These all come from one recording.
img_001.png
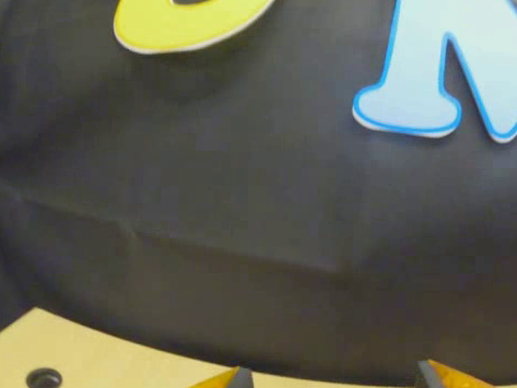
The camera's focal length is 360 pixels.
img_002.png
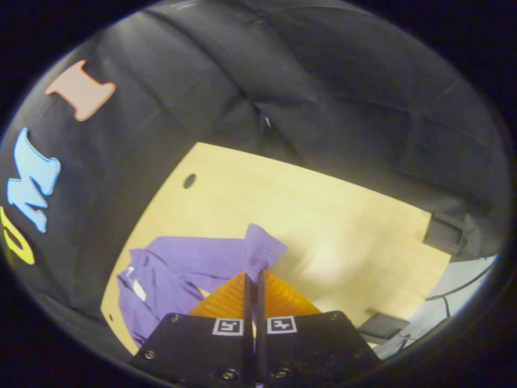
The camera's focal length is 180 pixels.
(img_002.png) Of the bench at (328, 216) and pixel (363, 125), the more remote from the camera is pixel (363, 125).
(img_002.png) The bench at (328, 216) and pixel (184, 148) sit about 53.2 cm from each other.
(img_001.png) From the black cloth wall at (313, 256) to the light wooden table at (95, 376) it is 37.1 cm.
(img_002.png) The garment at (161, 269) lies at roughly 33.0 cm from the camera.
